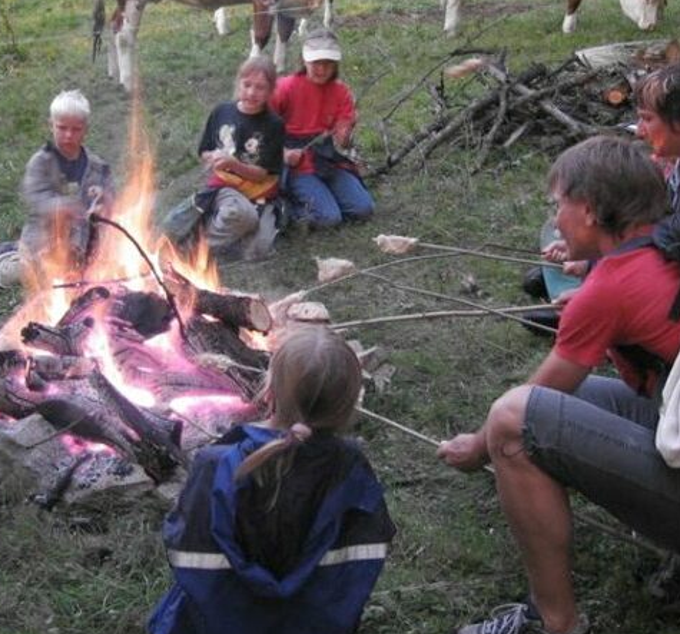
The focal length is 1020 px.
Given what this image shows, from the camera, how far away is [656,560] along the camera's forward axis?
3300 millimetres

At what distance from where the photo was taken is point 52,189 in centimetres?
530

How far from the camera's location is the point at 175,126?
8.68 meters

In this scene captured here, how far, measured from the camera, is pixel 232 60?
1082 cm

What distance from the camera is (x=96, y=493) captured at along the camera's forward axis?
361 cm

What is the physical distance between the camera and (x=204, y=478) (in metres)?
2.59

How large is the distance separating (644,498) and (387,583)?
0.99m

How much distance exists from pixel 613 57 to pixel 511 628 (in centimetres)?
623

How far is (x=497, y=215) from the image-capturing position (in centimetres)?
661

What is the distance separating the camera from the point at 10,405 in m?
3.90

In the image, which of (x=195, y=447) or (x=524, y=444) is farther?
(x=195, y=447)

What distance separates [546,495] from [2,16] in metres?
11.3

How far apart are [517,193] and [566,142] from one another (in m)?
0.84

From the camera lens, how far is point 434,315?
3.76 meters

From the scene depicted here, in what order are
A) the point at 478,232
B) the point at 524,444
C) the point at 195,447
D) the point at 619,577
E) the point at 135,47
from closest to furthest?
the point at 524,444 → the point at 619,577 → the point at 195,447 → the point at 478,232 → the point at 135,47

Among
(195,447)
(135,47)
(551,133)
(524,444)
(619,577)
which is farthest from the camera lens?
(135,47)

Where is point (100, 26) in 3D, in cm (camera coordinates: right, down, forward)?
(-249, -302, 1053)

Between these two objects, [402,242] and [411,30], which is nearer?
[402,242]

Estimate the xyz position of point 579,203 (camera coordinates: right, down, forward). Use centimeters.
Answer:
(64, -30, 273)

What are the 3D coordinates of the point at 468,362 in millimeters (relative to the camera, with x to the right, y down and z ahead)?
(609, 216, 4819)

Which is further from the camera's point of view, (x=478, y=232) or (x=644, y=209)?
(x=478, y=232)

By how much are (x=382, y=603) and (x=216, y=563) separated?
0.81 meters

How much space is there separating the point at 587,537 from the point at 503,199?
3.72 metres
